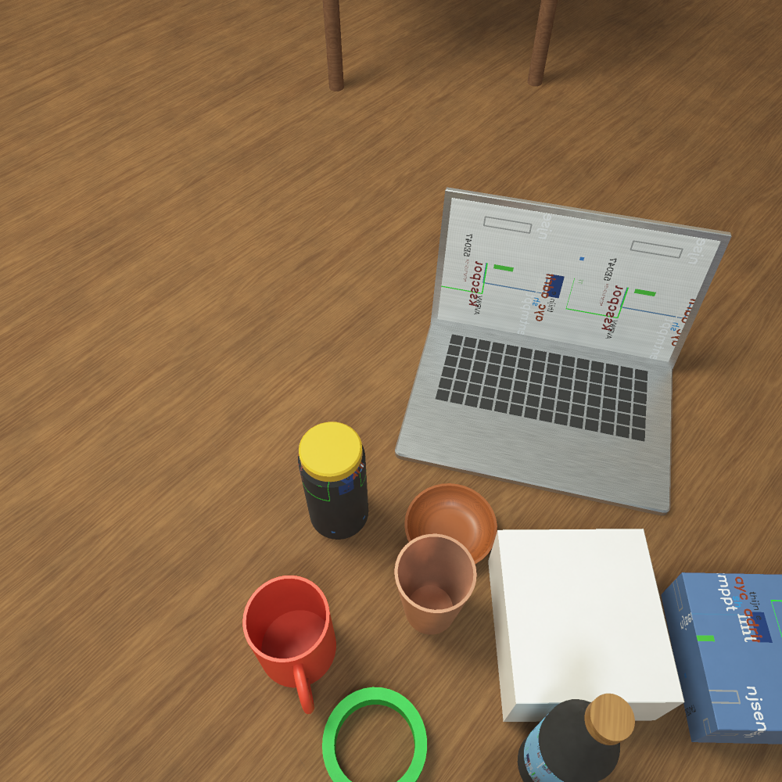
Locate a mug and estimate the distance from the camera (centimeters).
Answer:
(290, 633), 72.8 centimeters

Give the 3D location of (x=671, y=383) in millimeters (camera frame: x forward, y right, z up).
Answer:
(905, 366, 10)

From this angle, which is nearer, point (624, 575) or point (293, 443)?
point (624, 575)

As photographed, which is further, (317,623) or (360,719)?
(317,623)

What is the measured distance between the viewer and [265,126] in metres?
1.25

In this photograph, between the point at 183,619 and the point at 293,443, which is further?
the point at 293,443

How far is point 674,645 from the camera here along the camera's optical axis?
71.6cm

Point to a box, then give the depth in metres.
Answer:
[579, 622], 0.653 metres

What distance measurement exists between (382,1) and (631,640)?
1.41 meters

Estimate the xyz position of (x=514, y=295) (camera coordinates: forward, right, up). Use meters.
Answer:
(0.903, 0.161, 0.124)

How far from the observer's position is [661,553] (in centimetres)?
78.3

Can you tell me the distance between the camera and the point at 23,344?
95.7 cm

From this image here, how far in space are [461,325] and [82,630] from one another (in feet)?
1.93

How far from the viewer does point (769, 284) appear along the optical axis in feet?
3.36

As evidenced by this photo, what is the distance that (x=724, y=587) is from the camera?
2.267ft

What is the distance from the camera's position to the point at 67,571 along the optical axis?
770 millimetres

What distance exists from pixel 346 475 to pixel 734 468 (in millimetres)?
493

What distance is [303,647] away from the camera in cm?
71.9

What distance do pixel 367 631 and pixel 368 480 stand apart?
17.9cm
